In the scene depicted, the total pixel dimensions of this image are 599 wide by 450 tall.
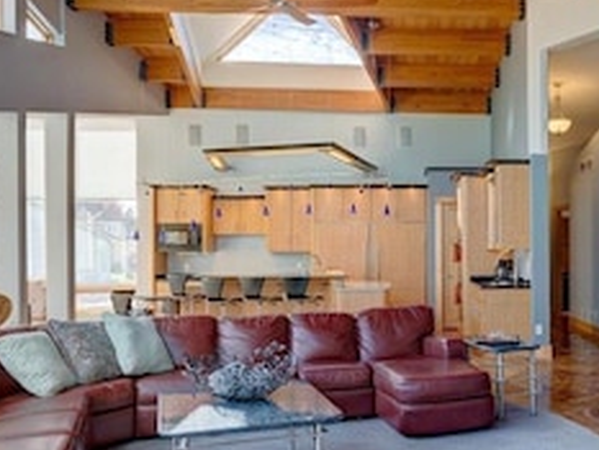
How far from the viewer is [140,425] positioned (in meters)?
5.29

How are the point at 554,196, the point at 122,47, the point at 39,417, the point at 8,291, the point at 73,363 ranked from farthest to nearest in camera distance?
the point at 554,196 > the point at 122,47 > the point at 8,291 > the point at 73,363 > the point at 39,417

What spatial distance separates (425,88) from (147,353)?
6856mm

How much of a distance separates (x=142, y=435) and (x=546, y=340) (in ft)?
15.1

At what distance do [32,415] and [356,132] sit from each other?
8.03m

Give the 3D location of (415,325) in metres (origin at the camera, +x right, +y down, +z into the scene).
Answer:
(0.97, 0.82, 5.93)

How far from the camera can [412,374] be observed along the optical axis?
505cm

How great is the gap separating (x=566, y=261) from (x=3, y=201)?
889 cm

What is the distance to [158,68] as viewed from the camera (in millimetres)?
11343

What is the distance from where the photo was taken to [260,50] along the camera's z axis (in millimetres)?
11786

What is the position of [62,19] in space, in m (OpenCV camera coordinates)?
(-2.35, -2.16, 8.68)

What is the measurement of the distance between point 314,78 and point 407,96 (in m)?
1.48

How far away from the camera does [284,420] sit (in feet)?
12.6

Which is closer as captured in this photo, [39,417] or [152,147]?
[39,417]

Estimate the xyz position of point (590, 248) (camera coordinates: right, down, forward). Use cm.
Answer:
(433, 35, 1028)

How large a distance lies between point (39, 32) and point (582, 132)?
842 cm

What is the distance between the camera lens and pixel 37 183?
12479 mm

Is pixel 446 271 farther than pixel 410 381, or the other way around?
pixel 446 271

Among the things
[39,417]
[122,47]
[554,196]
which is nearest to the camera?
[39,417]

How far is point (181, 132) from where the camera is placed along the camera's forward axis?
12016mm

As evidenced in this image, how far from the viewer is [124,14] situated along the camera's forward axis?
1007 centimetres

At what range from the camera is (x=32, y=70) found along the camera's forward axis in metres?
6.36
